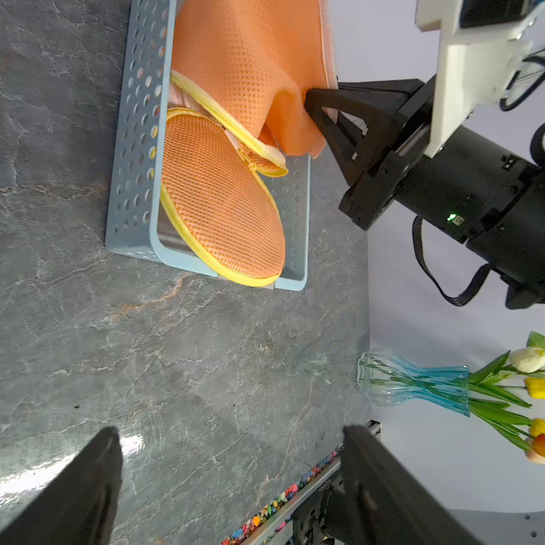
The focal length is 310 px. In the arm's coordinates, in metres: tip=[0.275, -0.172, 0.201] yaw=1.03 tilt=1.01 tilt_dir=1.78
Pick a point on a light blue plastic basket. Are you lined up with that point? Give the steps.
Light blue plastic basket: at (141, 233)
Spot straight below the gripper: (30, 372)
Gap right in the image ~ 0.038 m
Gap up in the image ~ 0.088 m
Image right, in the arm's axes = (cos(yaw), sin(yaw)) = (cos(1.03), sin(1.03)) = (0.515, 0.857)
Image up, in the arm's axes = (-sin(yaw), cos(yaw)) = (-0.857, 0.515)
Move = gap right * image right + gap up * image up = 0.038 * (0.515, 0.857) + 0.088 * (-0.857, 0.515) = (-0.056, 0.078) m
Target = tip + move = (0.275, -0.172) + (-0.056, 0.078) = (0.219, -0.094) m
Length of the move = sqrt((-0.056)**2 + 0.078**2) = 0.096 m
Lined up (within 0.02 m)? 0.096 >= 0.02, so no
